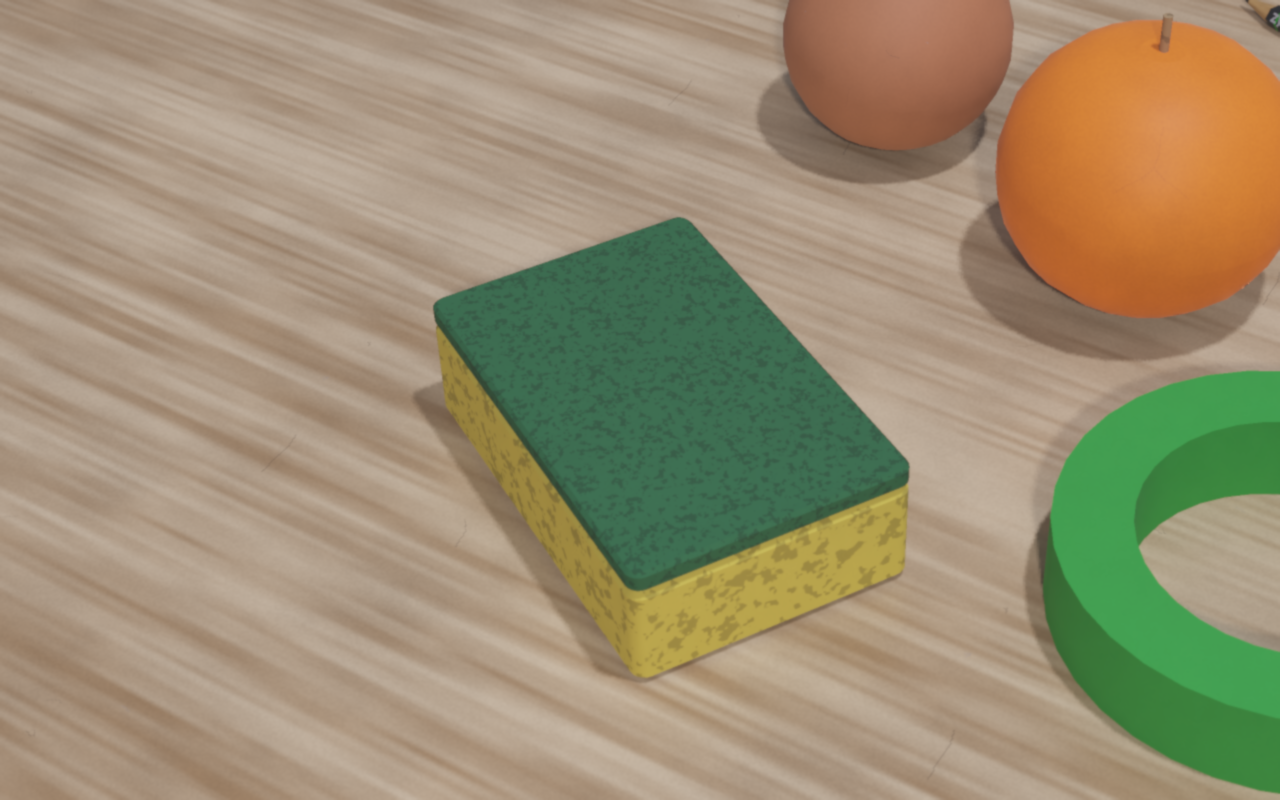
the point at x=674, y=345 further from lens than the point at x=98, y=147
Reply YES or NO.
NO
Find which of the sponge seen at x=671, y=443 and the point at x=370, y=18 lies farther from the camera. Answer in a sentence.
Of the sponge seen at x=671, y=443 and the point at x=370, y=18, the camera is farther from the point at x=370, y=18.
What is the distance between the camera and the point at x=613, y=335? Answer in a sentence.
The distance between the lens and the point at x=613, y=335 is 562 mm.
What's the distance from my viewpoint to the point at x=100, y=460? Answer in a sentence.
The z-distance from the camera to the point at x=100, y=460 is 589 mm.
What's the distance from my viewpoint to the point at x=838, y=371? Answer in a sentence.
The point at x=838, y=371 is at a depth of 603 mm.
